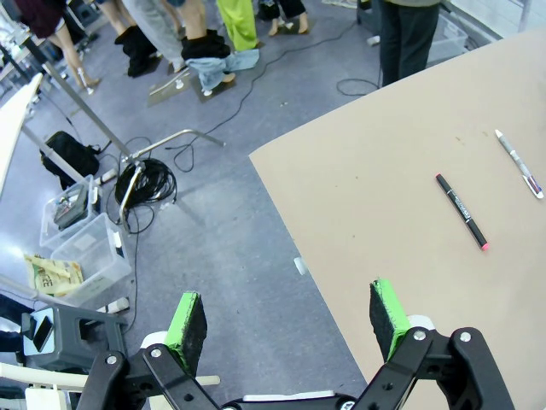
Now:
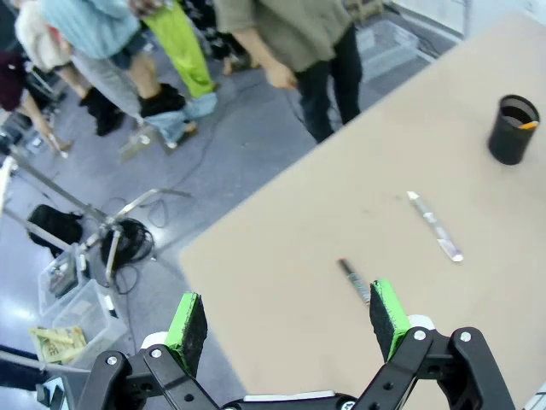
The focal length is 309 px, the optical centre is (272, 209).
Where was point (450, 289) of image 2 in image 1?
[533, 221]
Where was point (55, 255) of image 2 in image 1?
[65, 187]
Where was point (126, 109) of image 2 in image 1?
[165, 52]
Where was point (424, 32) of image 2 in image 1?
[472, 32]
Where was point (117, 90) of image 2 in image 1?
[159, 30]
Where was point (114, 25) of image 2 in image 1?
out of view
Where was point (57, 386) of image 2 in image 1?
[46, 317]
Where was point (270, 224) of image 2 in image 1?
[361, 134]
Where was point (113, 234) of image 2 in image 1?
[135, 169]
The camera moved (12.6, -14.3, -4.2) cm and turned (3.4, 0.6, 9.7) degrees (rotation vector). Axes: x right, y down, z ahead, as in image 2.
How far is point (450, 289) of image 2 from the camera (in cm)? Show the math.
Match in image 1: (533, 221)
Lens distortion: too large to triangulate
Depth by eye ≈ 38.9 cm
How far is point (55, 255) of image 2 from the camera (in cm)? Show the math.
Match in image 1: (65, 187)
Lens distortion: too large to triangulate
Depth by eye ≈ 210.7 cm
